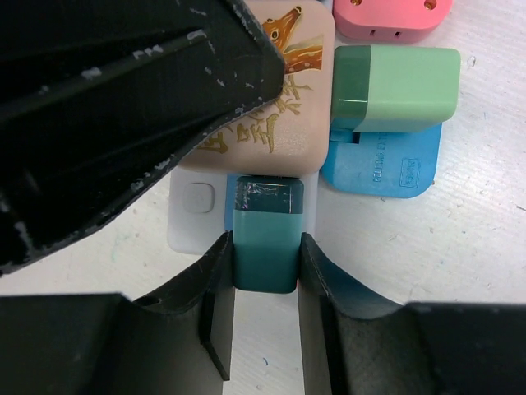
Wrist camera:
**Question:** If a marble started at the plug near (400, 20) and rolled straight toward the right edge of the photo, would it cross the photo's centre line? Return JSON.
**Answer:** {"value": "no"}

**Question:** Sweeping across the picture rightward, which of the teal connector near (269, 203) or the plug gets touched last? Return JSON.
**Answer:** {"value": "the plug"}

